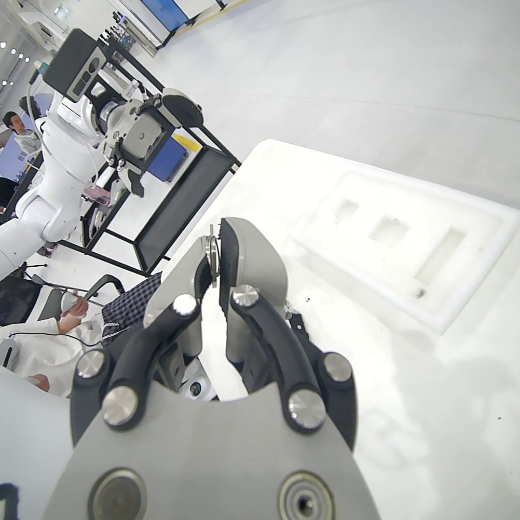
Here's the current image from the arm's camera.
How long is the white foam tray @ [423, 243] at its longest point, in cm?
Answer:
30 centimetres
